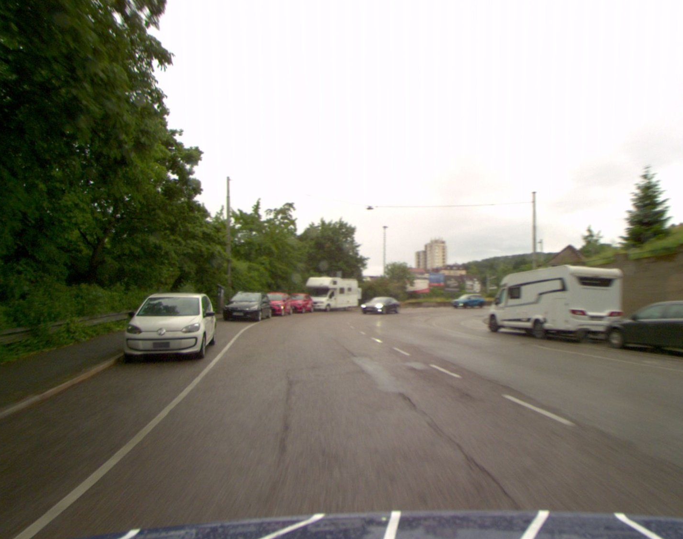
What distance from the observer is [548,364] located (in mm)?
9381

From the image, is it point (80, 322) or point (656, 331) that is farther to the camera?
point (80, 322)

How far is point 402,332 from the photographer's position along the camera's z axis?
18719 millimetres

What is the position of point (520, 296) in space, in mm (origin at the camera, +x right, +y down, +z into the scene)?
(7546, 1149, 17396)

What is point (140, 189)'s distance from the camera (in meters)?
19.3

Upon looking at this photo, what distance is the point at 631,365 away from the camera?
360 inches

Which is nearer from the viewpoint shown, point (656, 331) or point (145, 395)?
point (145, 395)

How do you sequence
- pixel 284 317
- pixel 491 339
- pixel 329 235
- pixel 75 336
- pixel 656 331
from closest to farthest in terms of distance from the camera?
pixel 656 331 → pixel 75 336 → pixel 491 339 → pixel 284 317 → pixel 329 235

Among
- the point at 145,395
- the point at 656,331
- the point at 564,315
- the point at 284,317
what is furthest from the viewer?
the point at 284,317

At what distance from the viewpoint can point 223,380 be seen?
28.2 ft

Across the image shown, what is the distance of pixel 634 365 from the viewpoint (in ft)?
29.8

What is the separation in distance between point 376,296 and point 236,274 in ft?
72.3

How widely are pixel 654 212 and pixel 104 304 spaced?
25.6 m

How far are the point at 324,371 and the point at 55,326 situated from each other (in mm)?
6911

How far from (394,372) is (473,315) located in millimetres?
29877

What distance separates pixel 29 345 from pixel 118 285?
30.0ft

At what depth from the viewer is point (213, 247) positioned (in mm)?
26602

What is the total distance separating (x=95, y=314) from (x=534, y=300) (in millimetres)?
14930

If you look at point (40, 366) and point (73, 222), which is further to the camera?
point (73, 222)

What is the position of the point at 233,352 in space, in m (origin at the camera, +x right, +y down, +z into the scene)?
(-2.80, 2.26, 12.10)

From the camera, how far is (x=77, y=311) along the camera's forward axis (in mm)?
13328

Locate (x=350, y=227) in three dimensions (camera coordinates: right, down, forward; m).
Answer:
(1.47, -4.70, 50.76)

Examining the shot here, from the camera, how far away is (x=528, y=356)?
10774mm
